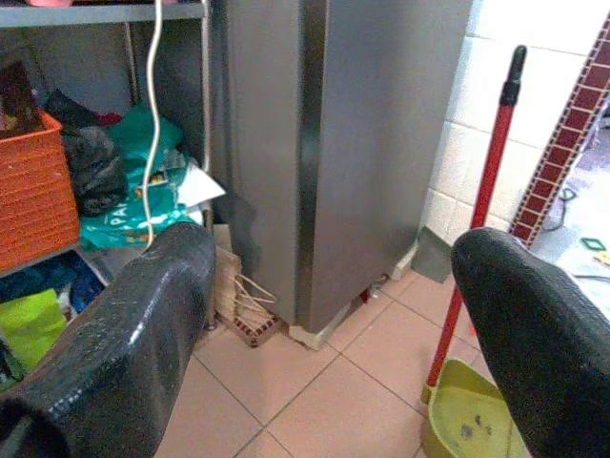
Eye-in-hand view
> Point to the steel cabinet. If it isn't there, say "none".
(381,143)
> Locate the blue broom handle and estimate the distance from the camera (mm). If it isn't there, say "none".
none
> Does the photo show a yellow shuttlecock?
no
